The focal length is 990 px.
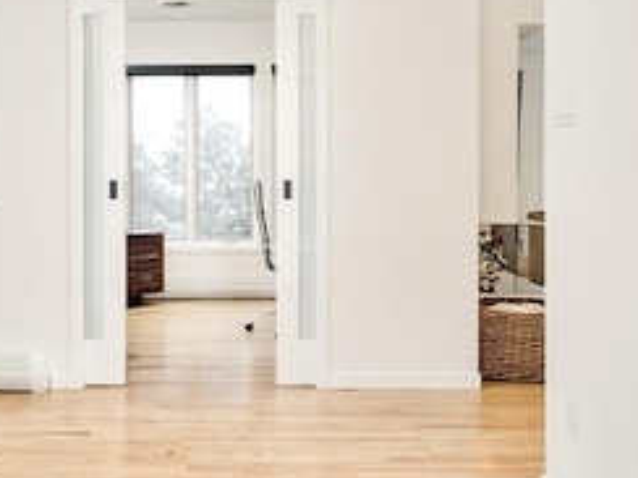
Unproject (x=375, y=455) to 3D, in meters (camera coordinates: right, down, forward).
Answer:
(0.21, 0.82, 3.77)

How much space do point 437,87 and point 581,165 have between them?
7.21 ft

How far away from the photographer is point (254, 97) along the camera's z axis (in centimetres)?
904

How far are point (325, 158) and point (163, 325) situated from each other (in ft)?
9.51

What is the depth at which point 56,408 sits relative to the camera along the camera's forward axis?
449 centimetres

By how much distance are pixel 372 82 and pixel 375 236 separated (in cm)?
78

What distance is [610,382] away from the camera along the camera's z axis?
2.69 meters

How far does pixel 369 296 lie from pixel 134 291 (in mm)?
4082

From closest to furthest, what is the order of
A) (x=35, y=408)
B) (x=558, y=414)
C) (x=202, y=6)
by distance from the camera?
(x=558, y=414) → (x=35, y=408) → (x=202, y=6)

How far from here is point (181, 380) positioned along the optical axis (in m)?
5.26

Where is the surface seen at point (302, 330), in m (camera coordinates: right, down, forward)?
(-0.10, 0.47, 5.15)

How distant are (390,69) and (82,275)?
188cm

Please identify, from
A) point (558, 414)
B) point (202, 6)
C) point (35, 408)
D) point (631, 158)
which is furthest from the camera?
point (202, 6)

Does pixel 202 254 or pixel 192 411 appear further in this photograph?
pixel 202 254

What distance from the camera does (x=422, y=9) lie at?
4978 mm

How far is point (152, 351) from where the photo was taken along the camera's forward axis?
244 inches

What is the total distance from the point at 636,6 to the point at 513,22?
3.37 metres

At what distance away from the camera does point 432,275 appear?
198 inches

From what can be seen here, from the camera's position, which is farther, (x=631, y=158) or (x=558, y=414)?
(x=558, y=414)

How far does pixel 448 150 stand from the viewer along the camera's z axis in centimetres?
501

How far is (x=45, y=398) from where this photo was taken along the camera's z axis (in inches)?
186

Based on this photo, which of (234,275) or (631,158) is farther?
(234,275)

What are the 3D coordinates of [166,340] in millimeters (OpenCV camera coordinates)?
(-1040, 686, 6630)
